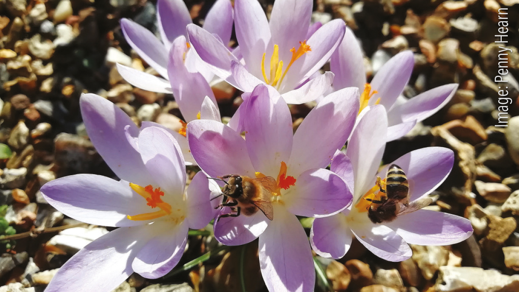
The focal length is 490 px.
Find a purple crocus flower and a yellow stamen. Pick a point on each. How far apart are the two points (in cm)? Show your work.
Purple crocus flower: pixel (288, 172), depth ≈ 11.0 cm
Yellow stamen: pixel (151, 202), depth ≈ 10.8 cm
Offset in the image plane ≈ 3.1 cm
Depth offset = 11.0 - 10.8 = 0.2 cm
Total distance = √(offset in the image plane² + depth offset²) = √(3.1² + 0.2²) = 3.1 cm
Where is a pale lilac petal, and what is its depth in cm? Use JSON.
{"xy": [94, 200], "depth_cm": 11.0}
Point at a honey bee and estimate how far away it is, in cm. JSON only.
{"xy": [394, 198], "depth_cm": 10.1}
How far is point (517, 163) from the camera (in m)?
0.15
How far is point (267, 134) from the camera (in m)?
0.10
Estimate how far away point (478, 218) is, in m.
0.14
